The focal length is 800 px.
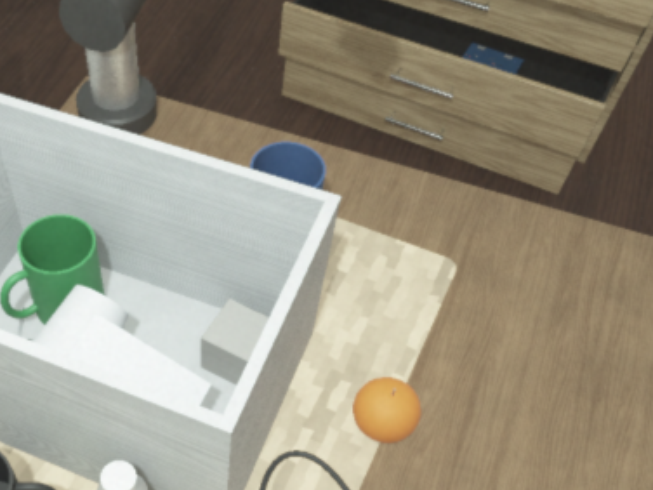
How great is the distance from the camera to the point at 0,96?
30.83 inches

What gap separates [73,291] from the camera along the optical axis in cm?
78.6

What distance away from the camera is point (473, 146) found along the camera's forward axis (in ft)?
6.487

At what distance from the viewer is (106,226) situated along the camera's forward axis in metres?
0.869

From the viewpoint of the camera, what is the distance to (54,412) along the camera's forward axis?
66.2 centimetres

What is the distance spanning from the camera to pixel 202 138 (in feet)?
3.599

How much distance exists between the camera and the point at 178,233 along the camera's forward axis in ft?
2.749

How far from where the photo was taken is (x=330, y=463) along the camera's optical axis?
2.650 ft

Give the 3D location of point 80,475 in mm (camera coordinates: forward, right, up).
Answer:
(755, -245, -230)

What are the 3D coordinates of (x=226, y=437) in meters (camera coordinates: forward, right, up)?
(0.582, -0.074, -0.143)

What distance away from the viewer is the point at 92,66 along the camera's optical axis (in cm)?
101.9
